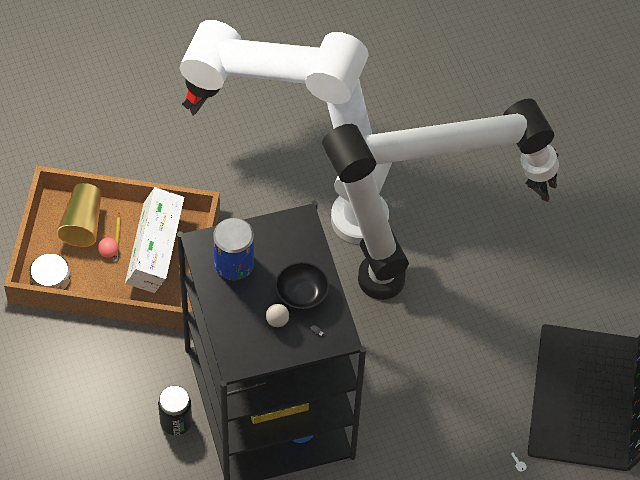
Estimate the camera's range to the ball seen at (x=108, y=247).
A) 214 cm B) 1690 cm C) 426 cm D) 849 cm
C
Estimate the camera's range to the can seen at (x=50, y=271).
A) 424 cm B) 283 cm
A
Estimate the camera's range to the spot at pixel (x=314, y=435).
A) 409 cm B) 197 cm
A
Estimate the camera's range to the bowl seen at (x=302, y=285).
A) 197 cm B) 373 cm
B
Estimate the camera's range to the spot at pixel (x=631, y=369).
A) 670 cm B) 419 cm
B
Estimate the camera's range to the spot at pixel (x=173, y=309).
A) 2005 cm B) 703 cm C) 1187 cm D) 416 cm
D
How far does the camera sit from the spot at pixel (x=556, y=415)?
A) 134 cm B) 413 cm C) 195 cm D) 284 cm
B
i need the depth for the spot at pixel (x=385, y=403)
A) 615 cm B) 279 cm C) 188 cm D) 415 cm
D
